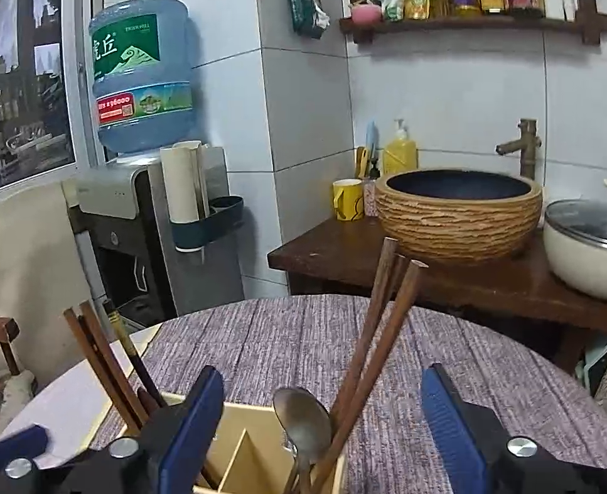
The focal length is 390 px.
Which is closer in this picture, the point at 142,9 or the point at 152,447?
the point at 152,447

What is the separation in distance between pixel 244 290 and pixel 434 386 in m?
1.03

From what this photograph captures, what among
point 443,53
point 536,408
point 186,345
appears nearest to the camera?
point 536,408

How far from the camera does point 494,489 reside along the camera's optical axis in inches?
2.58

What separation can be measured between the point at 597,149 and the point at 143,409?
1101mm

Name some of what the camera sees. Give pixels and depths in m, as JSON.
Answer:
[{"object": "spoon", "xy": [303, 423], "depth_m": 0.192}]

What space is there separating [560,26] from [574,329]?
71.7 centimetres

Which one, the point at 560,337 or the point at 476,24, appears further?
the point at 476,24

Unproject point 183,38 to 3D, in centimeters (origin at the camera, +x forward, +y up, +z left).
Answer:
(83.3, 52.2, 30.2)

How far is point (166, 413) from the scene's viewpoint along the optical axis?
92mm

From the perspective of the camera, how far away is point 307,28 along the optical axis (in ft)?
2.82

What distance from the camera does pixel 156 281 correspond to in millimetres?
857

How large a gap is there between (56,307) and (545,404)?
3.712ft

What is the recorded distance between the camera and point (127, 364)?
1.721 ft

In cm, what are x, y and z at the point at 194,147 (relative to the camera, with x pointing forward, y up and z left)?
(76.6, 20.9, 22.8)

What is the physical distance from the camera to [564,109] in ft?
2.62

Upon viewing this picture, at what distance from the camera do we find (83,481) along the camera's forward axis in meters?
0.07

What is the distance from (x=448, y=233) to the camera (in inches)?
26.86
